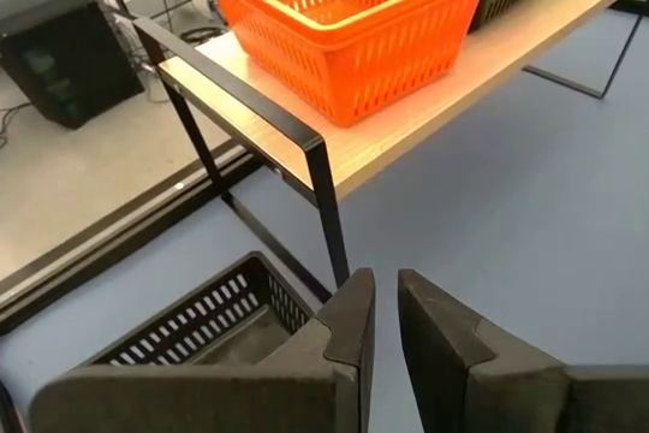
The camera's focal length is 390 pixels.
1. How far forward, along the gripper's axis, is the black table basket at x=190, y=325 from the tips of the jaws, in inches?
approx. 5.5 inches
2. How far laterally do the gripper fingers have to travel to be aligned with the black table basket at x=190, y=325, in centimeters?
left by 12.5 centimeters
